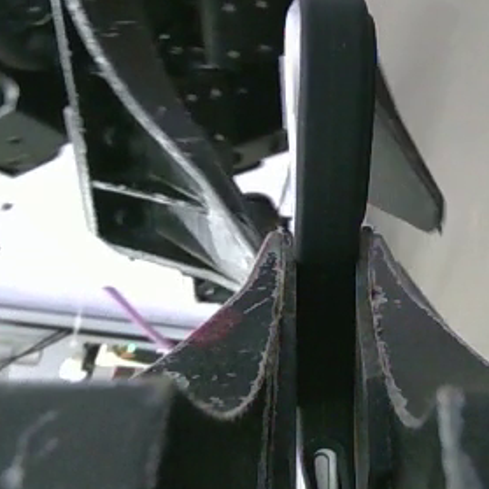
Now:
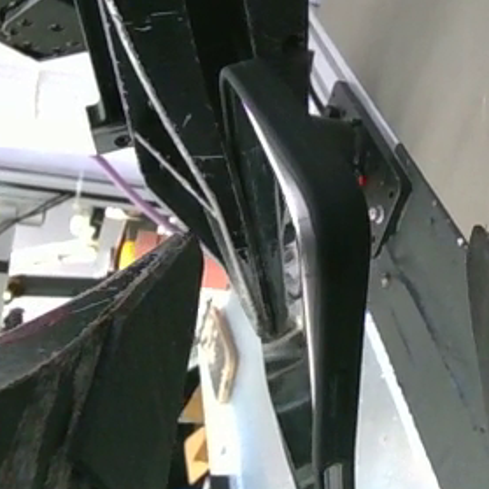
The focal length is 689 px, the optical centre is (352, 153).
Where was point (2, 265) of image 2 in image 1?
out of view
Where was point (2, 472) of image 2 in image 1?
on the gripper
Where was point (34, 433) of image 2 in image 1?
on the gripper
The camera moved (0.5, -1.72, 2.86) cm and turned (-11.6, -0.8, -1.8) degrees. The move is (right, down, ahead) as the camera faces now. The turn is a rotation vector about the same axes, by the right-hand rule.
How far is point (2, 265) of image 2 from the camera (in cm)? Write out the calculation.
Same point in image 1: out of view, so can't triangulate
Depth ≈ 86.5 cm
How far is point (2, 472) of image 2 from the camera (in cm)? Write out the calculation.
Same point in image 1: it moves with the camera, so can't triangulate
Depth ≈ 5.8 cm
